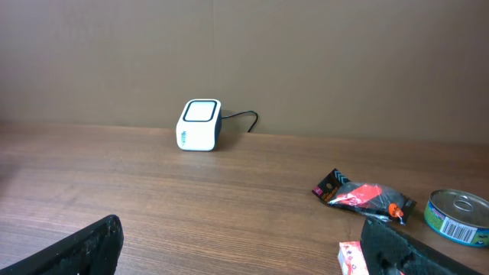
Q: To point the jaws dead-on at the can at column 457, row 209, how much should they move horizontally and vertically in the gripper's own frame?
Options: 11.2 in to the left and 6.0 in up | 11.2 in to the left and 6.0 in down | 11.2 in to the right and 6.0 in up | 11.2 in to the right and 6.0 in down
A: 11.2 in to the right and 6.0 in down
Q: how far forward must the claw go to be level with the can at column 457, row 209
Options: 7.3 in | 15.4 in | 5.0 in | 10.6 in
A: 7.3 in
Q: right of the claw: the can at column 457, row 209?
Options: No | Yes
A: Yes
